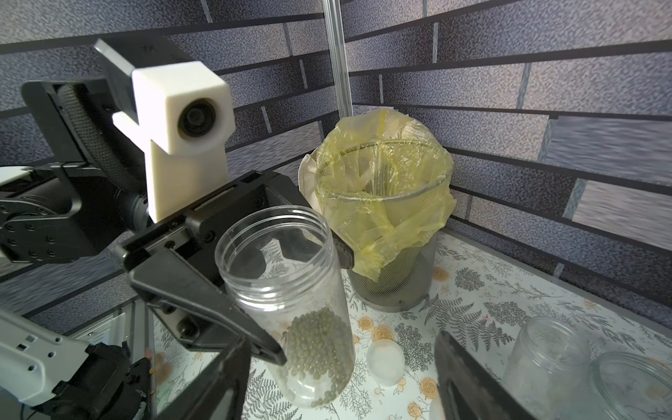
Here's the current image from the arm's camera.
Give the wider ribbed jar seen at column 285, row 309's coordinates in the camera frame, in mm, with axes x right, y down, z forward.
(-26, 44, 113)
